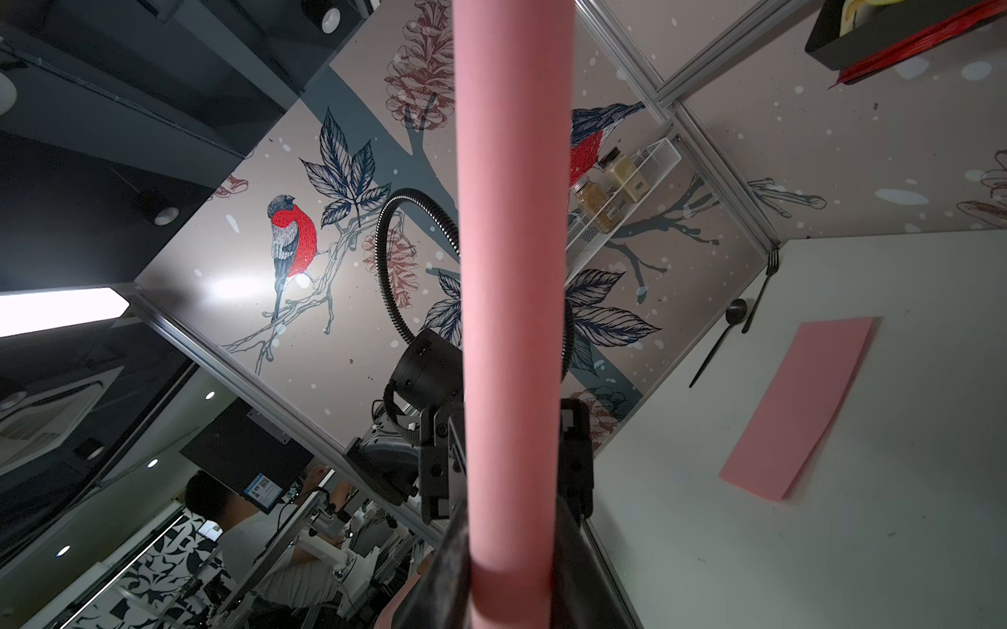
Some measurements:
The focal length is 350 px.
camera depth of the rectangular pink paper sheet (centimetres) = 51.9
the rectangular pink paper sheet size along longest axis (centimetres) = 29.9
